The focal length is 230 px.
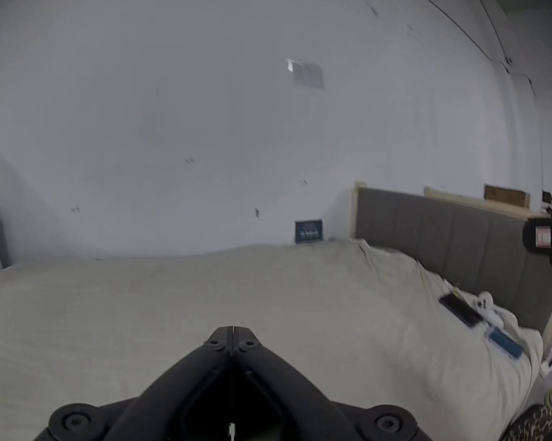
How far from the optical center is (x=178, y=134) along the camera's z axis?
0.990m

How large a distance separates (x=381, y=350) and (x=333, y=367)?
133 mm

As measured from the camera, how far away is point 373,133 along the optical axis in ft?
4.476

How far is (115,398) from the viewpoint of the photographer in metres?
0.248

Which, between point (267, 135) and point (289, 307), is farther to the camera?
point (267, 135)

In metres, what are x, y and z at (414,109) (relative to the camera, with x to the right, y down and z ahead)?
(1.116, -0.856, 1.472)

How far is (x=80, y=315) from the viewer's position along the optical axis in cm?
44.0

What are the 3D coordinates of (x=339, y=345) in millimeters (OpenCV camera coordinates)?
(158, 286, 472)

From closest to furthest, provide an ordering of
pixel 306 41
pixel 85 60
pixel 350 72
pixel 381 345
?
pixel 381 345 < pixel 85 60 < pixel 306 41 < pixel 350 72

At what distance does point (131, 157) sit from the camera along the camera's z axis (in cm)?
92.9

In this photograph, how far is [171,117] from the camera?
96.2cm

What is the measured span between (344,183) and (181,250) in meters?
1.009

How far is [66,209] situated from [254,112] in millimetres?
1128

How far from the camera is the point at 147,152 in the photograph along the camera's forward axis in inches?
37.56

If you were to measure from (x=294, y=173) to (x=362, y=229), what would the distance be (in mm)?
490

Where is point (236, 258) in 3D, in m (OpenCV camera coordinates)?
(-0.172, 0.170, 0.991)

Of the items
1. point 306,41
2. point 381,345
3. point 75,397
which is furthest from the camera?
point 306,41

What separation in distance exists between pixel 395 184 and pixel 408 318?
1.186m

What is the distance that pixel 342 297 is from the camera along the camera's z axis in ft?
2.208

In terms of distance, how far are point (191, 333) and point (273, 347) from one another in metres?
0.199

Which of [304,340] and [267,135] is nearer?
[304,340]

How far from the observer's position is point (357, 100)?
128.8 cm

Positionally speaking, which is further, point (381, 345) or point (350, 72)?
point (350, 72)
